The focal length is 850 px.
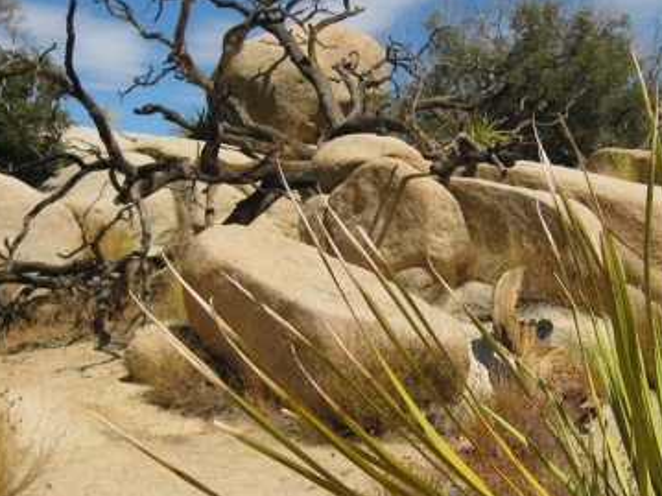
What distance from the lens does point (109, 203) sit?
15355 millimetres

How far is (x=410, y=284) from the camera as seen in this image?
9593 mm

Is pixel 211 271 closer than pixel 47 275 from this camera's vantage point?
Yes

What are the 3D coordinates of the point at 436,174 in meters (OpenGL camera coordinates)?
(1.31, 0.92, -10.53)

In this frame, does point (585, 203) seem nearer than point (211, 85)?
Yes

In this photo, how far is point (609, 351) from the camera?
7.87ft

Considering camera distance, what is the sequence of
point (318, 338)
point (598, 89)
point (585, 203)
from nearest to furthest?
point (318, 338) → point (585, 203) → point (598, 89)

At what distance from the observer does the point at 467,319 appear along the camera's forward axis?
898 cm

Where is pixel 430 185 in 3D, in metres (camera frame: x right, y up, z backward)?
(1.14, 0.72, -9.67)

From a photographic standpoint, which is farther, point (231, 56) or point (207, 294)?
point (231, 56)

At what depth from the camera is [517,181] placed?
34.5 feet

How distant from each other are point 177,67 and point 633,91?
28.3 ft

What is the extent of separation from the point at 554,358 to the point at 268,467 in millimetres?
2776

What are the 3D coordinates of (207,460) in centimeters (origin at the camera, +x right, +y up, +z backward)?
(-94, -163, -666)

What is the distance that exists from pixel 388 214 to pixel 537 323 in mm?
2313

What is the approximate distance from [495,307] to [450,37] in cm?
1227

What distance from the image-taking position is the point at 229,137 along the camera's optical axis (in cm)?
1469

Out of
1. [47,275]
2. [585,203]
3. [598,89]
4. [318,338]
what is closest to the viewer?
[318,338]

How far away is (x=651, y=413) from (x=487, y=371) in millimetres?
5822

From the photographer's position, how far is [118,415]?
24.9 feet

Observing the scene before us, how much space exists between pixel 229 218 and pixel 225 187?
2.80 m

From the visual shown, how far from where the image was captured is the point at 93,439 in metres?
7.00

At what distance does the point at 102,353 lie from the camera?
9.56 metres
